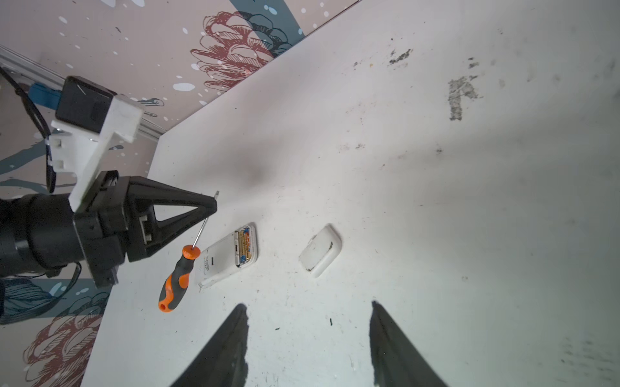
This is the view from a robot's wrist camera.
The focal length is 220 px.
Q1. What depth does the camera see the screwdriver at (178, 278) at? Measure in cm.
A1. 25.0 cm

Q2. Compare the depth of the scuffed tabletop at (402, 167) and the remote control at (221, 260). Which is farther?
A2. The remote control

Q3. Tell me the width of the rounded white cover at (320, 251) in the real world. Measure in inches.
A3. 1.3 in

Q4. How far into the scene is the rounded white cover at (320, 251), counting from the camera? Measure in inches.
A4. 9.5 in

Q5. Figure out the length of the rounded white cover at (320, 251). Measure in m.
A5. 0.051 m

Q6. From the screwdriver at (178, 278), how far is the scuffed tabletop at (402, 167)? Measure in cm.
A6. 27.4 cm

